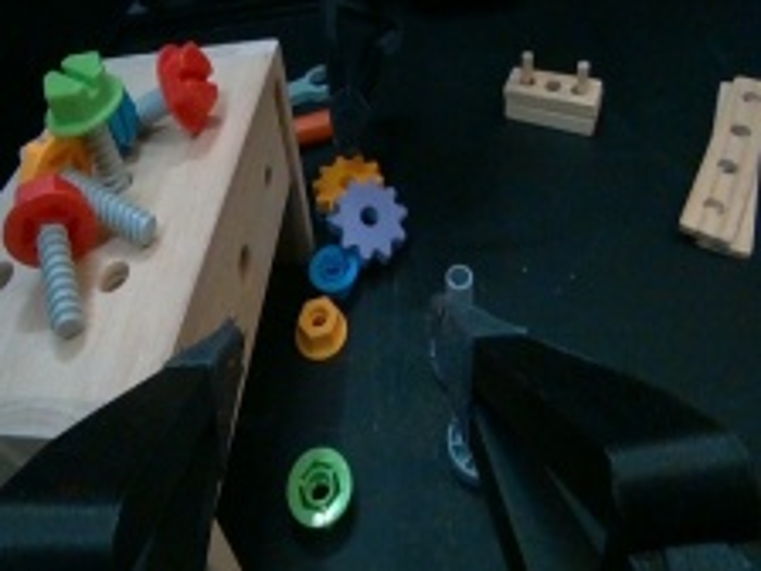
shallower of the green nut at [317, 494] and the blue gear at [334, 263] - the green nut
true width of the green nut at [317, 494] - 1.3 inches
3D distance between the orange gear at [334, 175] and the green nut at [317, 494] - 7.7 inches
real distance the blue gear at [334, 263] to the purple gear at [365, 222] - 1.5 inches
